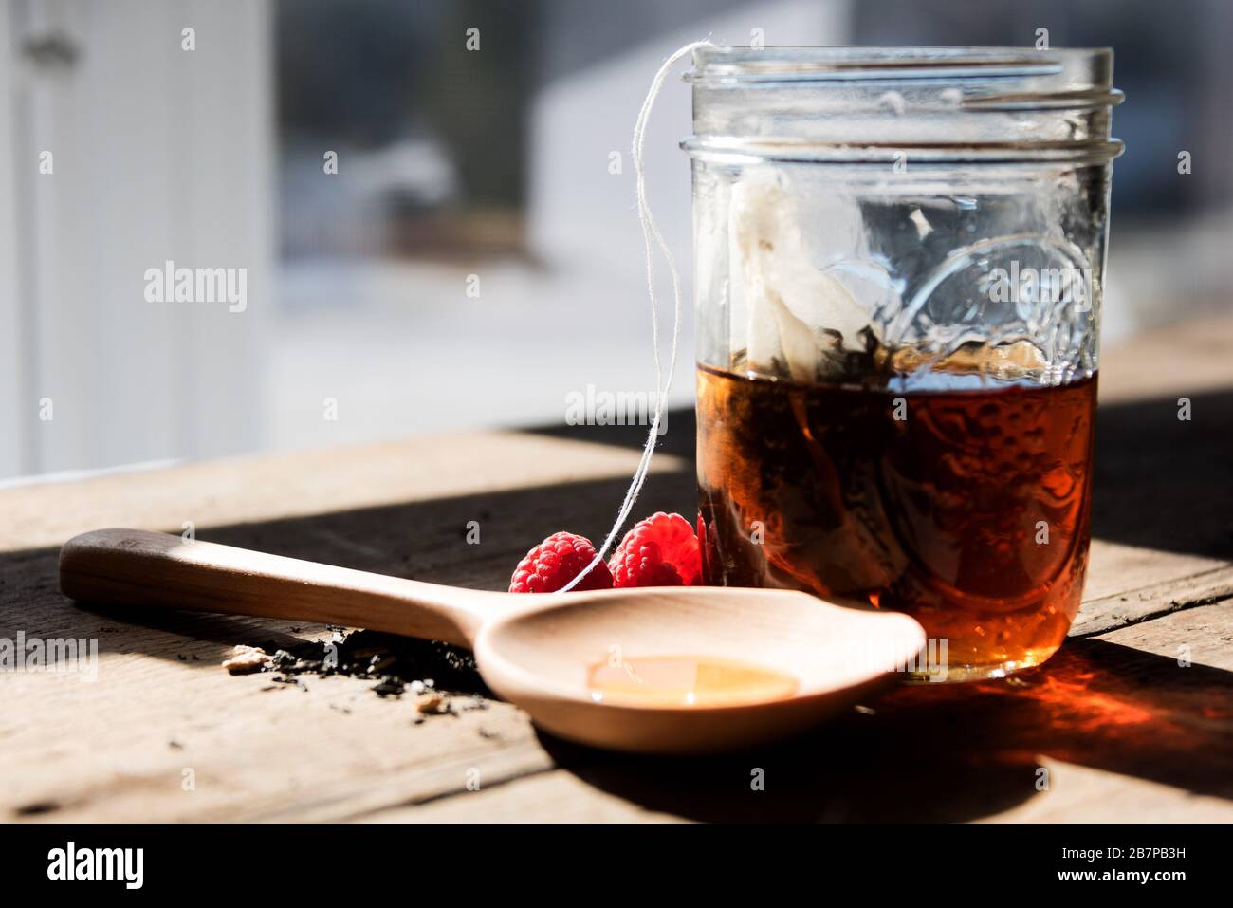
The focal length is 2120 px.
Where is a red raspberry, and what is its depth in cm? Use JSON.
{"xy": [560, 566], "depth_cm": 41.5}
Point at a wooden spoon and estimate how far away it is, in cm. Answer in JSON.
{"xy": [554, 640], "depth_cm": 37.3}
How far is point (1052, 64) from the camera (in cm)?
37.9
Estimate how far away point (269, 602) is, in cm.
40.7
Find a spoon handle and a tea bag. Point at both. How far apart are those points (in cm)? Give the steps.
Spoon handle: at (263, 584), depth ≈ 40.6 cm
Tea bag: at (790, 286), depth ≈ 39.3 cm
Difference in the image plane ≈ 11.5 cm
Depth difference = 40.6 − 39.3 = 1.3 cm
Straight-line distance = √(difference in the image plane² + depth difference²) = √(11.5² + 1.3²) = 11.6 cm
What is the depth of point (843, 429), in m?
0.382
